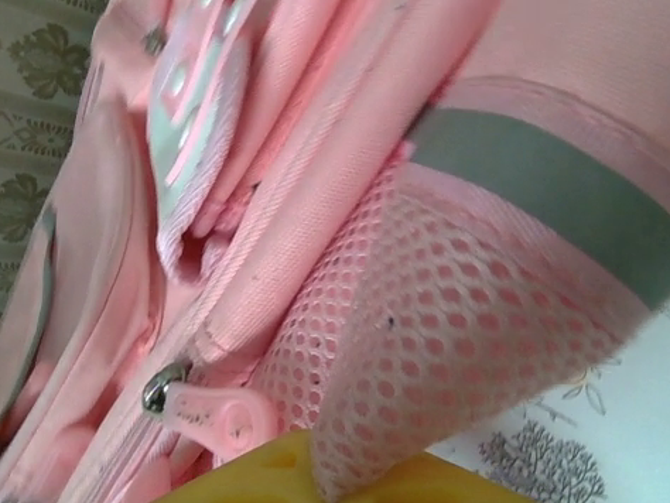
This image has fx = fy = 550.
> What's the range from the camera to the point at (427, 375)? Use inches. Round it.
The camera is 3 inches from the point at (427, 375).
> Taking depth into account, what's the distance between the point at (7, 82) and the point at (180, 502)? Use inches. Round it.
About 21 inches, straight-line.
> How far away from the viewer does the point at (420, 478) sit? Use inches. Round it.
3 inches.
